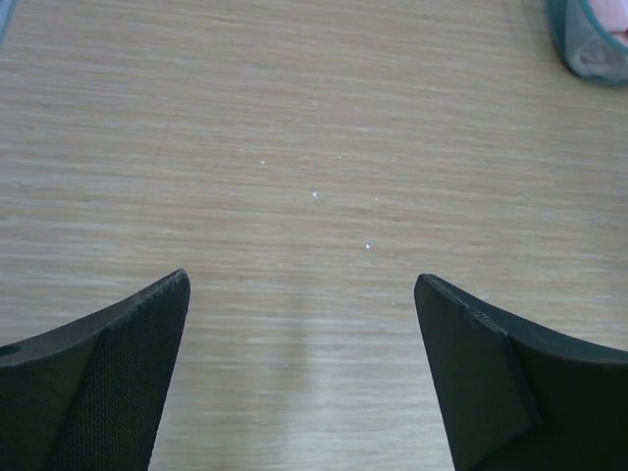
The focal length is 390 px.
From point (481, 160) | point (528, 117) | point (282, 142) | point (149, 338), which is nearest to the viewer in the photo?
point (149, 338)

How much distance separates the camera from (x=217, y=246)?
36.4 centimetres

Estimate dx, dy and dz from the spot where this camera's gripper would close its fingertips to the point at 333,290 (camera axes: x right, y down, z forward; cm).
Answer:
(2.1, 3.2, 21.6)

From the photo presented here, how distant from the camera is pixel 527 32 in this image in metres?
0.517

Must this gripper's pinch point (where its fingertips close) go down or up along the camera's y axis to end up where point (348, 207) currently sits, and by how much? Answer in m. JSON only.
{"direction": "up", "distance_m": 0.049}

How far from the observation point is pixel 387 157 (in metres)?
0.421

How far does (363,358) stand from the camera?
0.349 m

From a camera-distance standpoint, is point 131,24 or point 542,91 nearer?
point 131,24

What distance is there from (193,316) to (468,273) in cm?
27.0

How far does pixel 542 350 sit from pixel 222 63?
44.5 cm

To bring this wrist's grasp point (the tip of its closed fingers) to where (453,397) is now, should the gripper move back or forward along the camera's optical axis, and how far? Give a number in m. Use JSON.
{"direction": "back", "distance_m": 0.036}

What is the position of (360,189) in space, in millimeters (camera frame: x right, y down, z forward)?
(48, -50, 404)

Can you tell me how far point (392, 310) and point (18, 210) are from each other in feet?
1.183

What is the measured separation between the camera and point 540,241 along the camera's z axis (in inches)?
16.27

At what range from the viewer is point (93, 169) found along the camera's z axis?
372 mm

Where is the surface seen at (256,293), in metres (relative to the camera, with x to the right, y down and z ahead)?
(-0.054, 0.052, 0.355)

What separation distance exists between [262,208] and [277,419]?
0.193 metres

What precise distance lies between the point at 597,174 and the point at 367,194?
0.943 ft

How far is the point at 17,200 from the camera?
0.353 m

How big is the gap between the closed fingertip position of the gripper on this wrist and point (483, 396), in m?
0.074

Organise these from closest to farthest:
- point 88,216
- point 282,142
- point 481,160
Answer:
1. point 88,216
2. point 282,142
3. point 481,160

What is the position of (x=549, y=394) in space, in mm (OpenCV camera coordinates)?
(43, 29, 70)

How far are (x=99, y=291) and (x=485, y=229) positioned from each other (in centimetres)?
38.3

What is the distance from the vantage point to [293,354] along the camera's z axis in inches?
13.47

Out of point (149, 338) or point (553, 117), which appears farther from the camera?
point (553, 117)

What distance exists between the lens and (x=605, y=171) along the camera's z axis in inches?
18.00

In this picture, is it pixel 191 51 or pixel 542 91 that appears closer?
pixel 191 51
